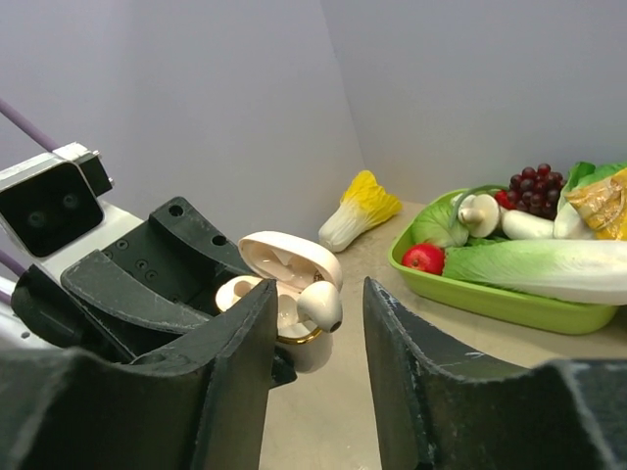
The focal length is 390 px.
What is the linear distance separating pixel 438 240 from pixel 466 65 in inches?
12.39

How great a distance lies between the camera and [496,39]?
61.6 centimetres

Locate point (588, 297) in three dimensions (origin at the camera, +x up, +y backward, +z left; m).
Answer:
(-0.064, -0.432, -0.303)

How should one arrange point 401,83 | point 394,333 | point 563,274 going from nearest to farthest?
point 394,333 < point 563,274 < point 401,83

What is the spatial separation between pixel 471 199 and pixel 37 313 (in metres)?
0.644

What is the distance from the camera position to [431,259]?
0.632 m

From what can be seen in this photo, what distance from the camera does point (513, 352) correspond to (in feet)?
1.716

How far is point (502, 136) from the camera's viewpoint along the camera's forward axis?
0.698 metres

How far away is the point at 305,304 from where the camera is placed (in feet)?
0.453

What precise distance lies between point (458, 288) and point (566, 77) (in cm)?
35.5

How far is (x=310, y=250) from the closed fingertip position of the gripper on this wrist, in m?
0.015

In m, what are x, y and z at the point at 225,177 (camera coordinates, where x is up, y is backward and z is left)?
(0.133, -0.808, 0.200)

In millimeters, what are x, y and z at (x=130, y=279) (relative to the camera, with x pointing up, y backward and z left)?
(-18, -181, 90)

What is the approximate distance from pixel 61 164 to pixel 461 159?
0.744 m

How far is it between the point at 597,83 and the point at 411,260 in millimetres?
369

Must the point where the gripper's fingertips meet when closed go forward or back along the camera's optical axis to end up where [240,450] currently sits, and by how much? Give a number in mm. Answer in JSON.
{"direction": "back", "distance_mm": 66}

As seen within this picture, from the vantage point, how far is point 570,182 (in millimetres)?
562

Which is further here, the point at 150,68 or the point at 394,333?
the point at 150,68

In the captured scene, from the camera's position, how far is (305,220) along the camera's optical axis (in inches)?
37.61

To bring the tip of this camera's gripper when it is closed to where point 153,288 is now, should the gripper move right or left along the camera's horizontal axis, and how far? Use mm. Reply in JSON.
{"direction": "left", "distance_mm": 87}

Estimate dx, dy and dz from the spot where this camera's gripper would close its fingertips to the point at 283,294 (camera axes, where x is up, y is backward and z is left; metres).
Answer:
(-0.004, -0.007, 0.014)

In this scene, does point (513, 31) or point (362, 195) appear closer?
point (513, 31)

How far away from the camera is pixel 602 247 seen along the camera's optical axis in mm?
421

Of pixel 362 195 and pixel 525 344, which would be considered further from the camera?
pixel 362 195

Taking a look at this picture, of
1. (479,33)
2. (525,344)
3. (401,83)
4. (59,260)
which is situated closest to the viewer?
(59,260)

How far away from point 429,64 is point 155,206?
0.591m

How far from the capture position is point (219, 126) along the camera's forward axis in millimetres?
778
